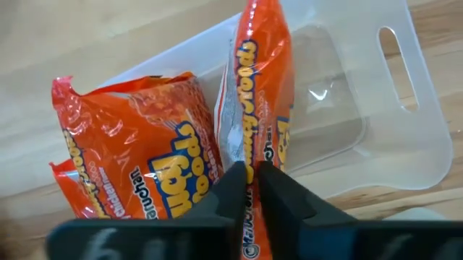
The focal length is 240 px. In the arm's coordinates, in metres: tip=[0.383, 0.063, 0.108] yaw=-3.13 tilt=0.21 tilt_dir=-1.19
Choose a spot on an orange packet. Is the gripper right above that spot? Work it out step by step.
Orange packet: pixel (262, 108)
Where the gripper would land: (253, 133)
Gap right in the picture ~ 0.002 m
Gap up in the picture ~ 0.030 m
Picture right, in the arm's axes = (cos(yaw), sin(yaw)) = (cos(-3.13), sin(-3.13)) = (-1.000, -0.012)
Picture up, in the arm's axes = (-sin(yaw), cos(yaw)) = (0.012, -1.000)
Move = gap right * picture right + gap up * picture up = 0.002 * (-1.000, -0.012) + 0.030 * (0.012, -1.000) = (-0.002, -0.030) m
Target = tip + move = (0.383, 0.063) + (-0.002, -0.030) = (0.381, 0.033) m
Distance to move = sqrt((-0.002)**2 + (-0.030)**2) = 0.030 m
Lined up (within 0.02 m)? 0.030 >= 0.02, so no
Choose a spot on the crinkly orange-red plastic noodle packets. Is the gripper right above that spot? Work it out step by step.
Crinkly orange-red plastic noodle packets: pixel (137, 159)
Where the gripper would land: (253, 133)
Gap right in the picture ~ -0.062 m
Gap up in the picture ~ 0.003 m
Picture right, in the arm's axes = (cos(yaw), sin(yaw)) = (cos(-3.13), sin(-3.13)) = (-1.000, -0.012)
Picture up, in the arm's axes = (-sin(yaw), cos(yaw)) = (0.012, -1.000)
Move = gap right * picture right + gap up * picture up = -0.062 * (-1.000, -0.012) + 0.003 * (0.012, -1.000) = (0.062, -0.002) m
Target = tip + move = (0.383, 0.063) + (0.062, -0.002) = (0.445, 0.061) m
Distance to move = sqrt(0.062**2 + (-0.002)**2) = 0.062 m
Lined up (within 0.02 m)? 0.062 >= 0.02, so no
